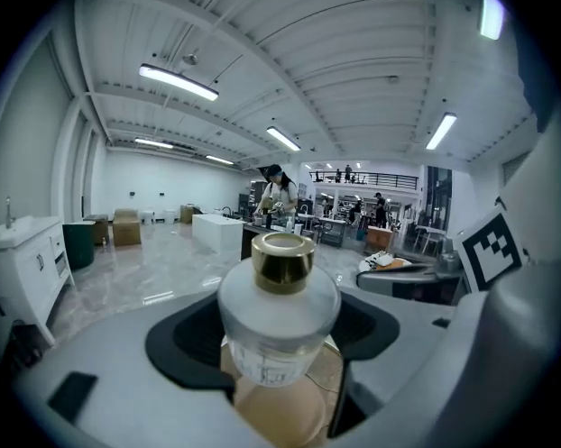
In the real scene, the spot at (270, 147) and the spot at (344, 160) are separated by 2.3 meters, point to point.
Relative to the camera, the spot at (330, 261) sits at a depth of 2.7 meters.
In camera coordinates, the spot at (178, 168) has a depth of 4.2 meters.
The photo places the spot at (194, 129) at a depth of 2.8 meters.
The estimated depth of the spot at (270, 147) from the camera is 3.8 meters.
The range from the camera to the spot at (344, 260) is 2.8 meters.
